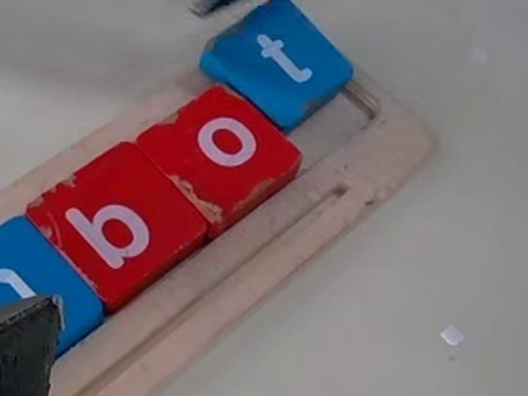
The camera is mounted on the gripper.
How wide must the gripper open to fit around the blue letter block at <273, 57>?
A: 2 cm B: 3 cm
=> B
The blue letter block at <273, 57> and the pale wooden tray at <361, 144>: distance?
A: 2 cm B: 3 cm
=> B
